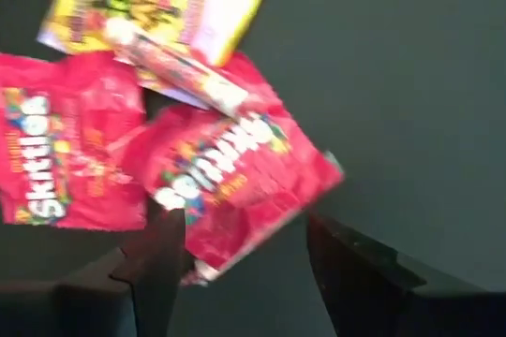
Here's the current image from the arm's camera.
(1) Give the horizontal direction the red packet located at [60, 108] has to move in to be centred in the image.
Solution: right
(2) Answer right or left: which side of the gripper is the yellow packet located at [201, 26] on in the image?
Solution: left
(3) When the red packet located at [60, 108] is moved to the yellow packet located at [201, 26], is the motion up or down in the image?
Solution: up
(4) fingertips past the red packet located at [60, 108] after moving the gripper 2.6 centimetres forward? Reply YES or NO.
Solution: NO
